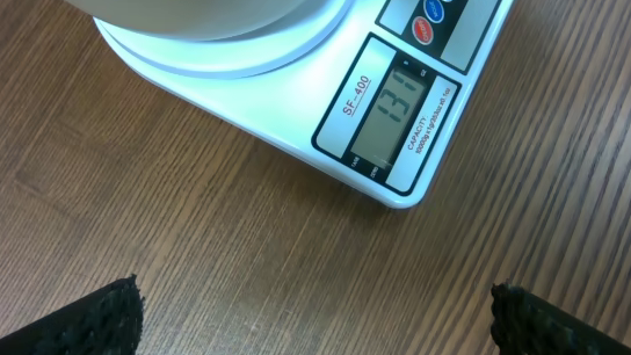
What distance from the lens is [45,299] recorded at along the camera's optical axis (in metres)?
0.190

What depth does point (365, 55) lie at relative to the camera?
18.8 cm

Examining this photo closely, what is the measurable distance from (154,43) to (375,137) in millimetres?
113

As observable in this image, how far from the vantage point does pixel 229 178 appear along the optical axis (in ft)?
0.659

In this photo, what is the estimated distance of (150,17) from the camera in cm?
12.1

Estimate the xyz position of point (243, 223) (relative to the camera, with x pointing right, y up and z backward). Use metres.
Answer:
(-0.037, -0.024, -0.197)

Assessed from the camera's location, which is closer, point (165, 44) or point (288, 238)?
point (165, 44)

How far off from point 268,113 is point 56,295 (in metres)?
0.140

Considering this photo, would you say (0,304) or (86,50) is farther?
(86,50)

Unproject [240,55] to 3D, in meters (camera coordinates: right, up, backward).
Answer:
(-0.035, 0.057, -0.175)

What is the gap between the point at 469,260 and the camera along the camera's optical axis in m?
0.195

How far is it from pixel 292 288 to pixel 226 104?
97mm

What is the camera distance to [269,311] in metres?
0.190

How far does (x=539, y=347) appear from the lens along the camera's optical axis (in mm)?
78

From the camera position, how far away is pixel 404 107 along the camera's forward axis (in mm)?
188

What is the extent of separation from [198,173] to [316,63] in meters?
0.084

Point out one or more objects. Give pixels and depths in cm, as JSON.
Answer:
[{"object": "bowl", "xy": [222, 12], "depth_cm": 12.4}]
